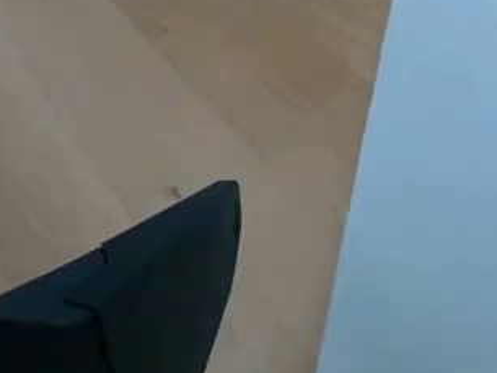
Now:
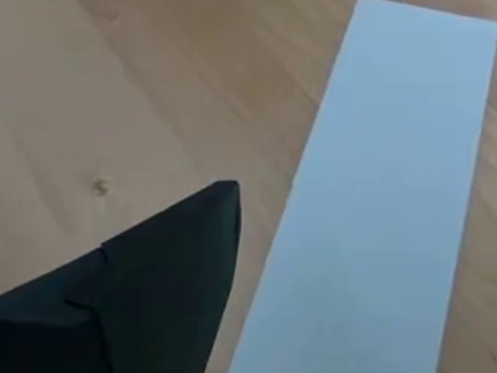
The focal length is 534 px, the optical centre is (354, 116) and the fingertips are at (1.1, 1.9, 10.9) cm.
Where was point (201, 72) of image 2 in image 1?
[259, 72]
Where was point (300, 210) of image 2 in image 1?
[363, 211]
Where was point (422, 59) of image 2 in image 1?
[471, 27]
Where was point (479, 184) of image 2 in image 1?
out of view
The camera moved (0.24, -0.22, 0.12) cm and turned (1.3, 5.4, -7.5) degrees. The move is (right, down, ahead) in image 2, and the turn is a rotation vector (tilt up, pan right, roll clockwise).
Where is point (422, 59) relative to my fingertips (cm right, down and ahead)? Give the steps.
Same point in image 1: (471, 27)
Lens distortion: small
With the camera's turn undone = (471, 27) rotated by (-1.3, -5.4, 7.5) degrees = (429, 53)
Parallax in x = 429 - 422 = 7 px, too small to triangulate
Estimated depth: about 19.1 cm
Right of the camera = (x - centre x) * depth / focal length = (422 - 354) * 19.1 / 534 = 2.4 cm
Down from the camera = (y - centre y) * depth / focal length = (59 - 116) * 19.1 / 534 = -2.0 cm
Offset = (right, down, depth) - fingertips = (2.4, -2.0, 19.1) - (1.1, 1.9, 10.9) = (1.3, -3.9, 8.2) cm
Would closing now pinch that exact spot? no
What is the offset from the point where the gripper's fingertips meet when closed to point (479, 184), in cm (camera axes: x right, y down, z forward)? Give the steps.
Same point in image 1: out of view, so can't triangulate
Estimated depth: about 16.9 cm
Right of the camera = (x - centre x) * depth / focal length = (479 - 354) * 16.9 / 534 = 4.0 cm
Down from the camera = (y - centre y) * depth / focal length = (184 - 116) * 16.9 / 534 = 2.2 cm
Offset = (right, down, depth) - fingertips = (4.0, 2.2, 16.9) - (1.1, 1.9, 10.9) = (2.9, 0.3, 6.0) cm
Would closing now pinch that exact spot? no
